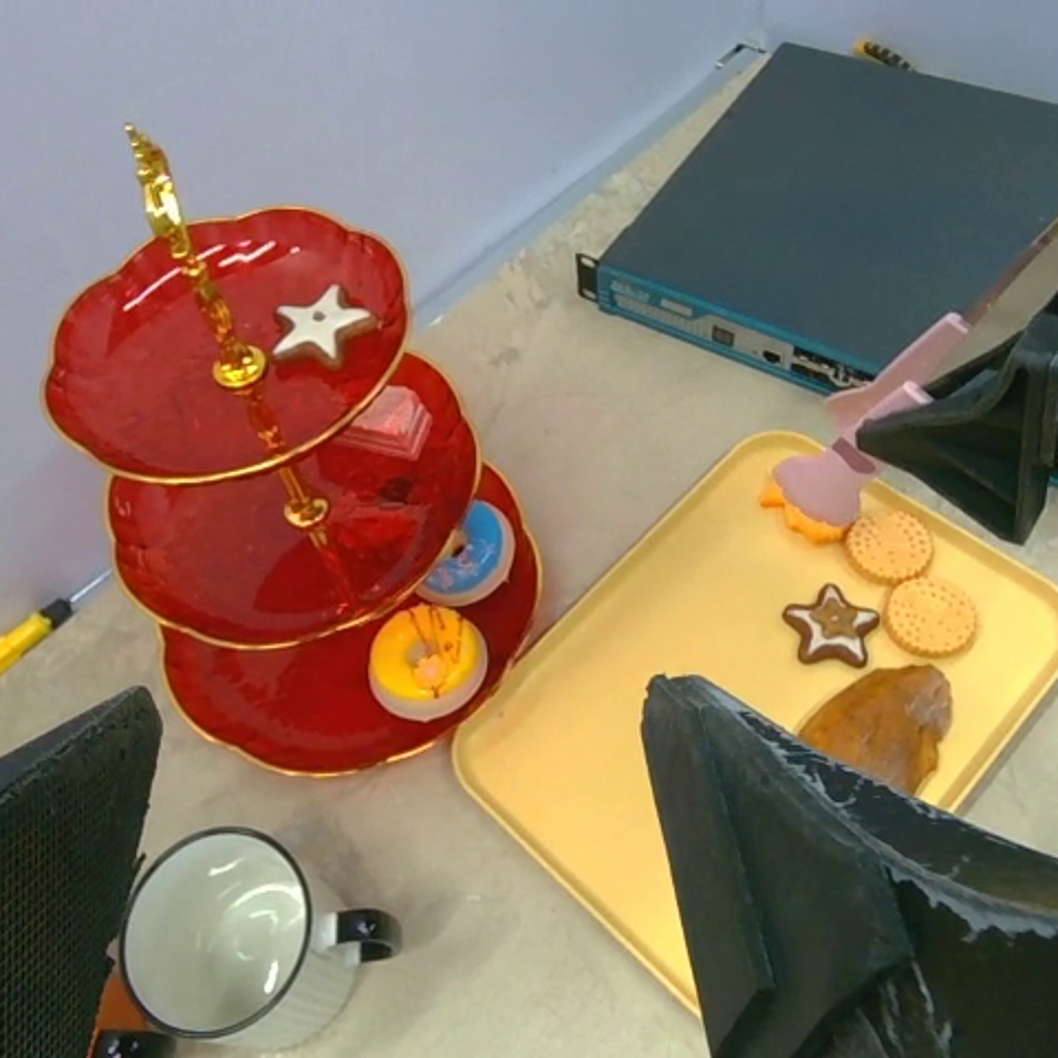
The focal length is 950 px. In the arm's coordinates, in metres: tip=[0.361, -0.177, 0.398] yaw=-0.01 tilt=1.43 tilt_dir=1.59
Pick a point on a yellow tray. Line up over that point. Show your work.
Yellow tray: pixel (682, 611)
Where the gripper would land: (581, 1026)
Error right in the picture ≈ 0.074 m
Error up in the picture ≈ 0.218 m
Picture right, in the arm's axes = (cos(yaw), sin(yaw)) = (cos(-0.01), sin(-0.01)) = (1.000, -0.010)
Picture up, in the arm's axes = (-sin(yaw), cos(yaw)) = (0.010, 1.000)
Move = error right * picture right + error up * picture up = 0.074 * (1.000, -0.010) + 0.218 * (0.010, 1.000) = (0.076, 0.217) m
Goal = tip + move = (0.361, -0.177) + (0.076, 0.217) = (0.437, 0.040) m
Distance to move = sqrt(0.076^2 + 0.217^2) = 0.230 m
Already lined up (within 0.02 m)? 0.230 >= 0.02, so no
